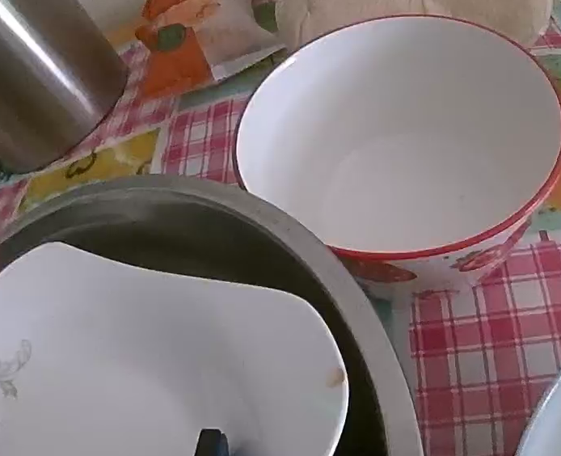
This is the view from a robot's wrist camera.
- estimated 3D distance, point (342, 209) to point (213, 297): 8.6cm.
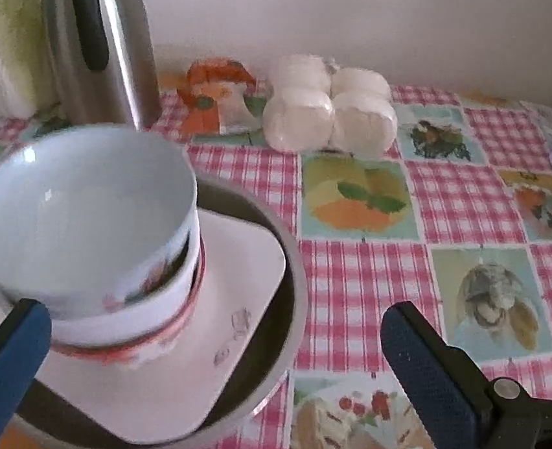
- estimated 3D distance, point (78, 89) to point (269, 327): 34.6cm.
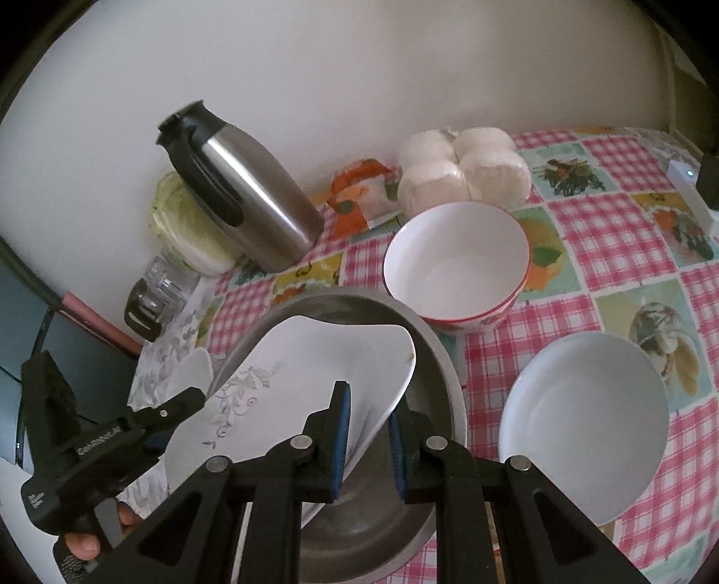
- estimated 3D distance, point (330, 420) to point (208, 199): 26.3cm.
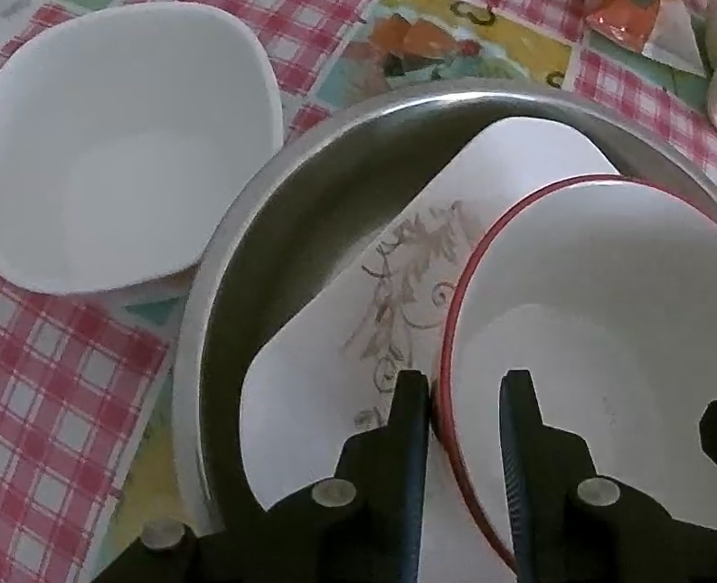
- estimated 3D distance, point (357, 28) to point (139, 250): 15.8cm.
